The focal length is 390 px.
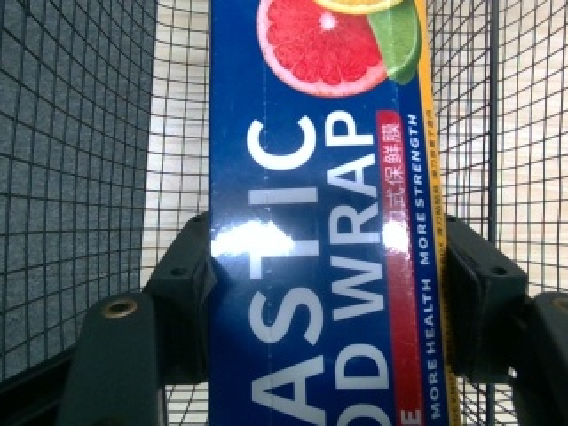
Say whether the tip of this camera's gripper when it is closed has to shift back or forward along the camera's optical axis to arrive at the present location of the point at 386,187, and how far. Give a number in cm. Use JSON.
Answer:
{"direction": "back", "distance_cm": 4.4}

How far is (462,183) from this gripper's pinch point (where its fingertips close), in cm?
24.6

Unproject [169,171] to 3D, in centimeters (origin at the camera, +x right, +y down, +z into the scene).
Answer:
(-9.0, -3.3, 30.3)

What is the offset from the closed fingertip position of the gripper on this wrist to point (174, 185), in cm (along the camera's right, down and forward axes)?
(-9.6, -2.9, 19.0)

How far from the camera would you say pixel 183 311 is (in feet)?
0.214

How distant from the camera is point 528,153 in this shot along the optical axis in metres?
0.320

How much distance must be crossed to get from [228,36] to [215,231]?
0.123 feet

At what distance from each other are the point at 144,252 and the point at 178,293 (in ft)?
0.829

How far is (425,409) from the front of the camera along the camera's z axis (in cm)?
6.5

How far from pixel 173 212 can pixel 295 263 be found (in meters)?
0.253

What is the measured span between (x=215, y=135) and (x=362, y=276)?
36 mm

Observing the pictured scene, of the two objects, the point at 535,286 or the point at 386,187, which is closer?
the point at 386,187

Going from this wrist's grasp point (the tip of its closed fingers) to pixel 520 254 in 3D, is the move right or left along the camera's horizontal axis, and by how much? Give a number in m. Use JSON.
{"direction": "right", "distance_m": 0.187}

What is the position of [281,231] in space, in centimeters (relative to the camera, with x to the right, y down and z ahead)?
(0.0, 0.3, 6.8)

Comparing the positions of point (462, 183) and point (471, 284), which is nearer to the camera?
point (471, 284)

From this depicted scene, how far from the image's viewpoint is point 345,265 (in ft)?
0.221

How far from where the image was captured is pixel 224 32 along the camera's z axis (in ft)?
0.241

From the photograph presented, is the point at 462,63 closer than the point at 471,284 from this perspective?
No

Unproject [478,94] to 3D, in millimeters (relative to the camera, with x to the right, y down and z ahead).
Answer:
(162, -99, 320)

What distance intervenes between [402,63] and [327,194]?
3.0cm

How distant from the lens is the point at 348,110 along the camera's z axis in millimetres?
72

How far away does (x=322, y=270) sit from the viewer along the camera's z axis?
0.067m

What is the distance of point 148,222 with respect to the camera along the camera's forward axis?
0.986 ft

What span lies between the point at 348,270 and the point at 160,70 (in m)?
0.290

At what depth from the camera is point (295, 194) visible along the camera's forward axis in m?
0.069
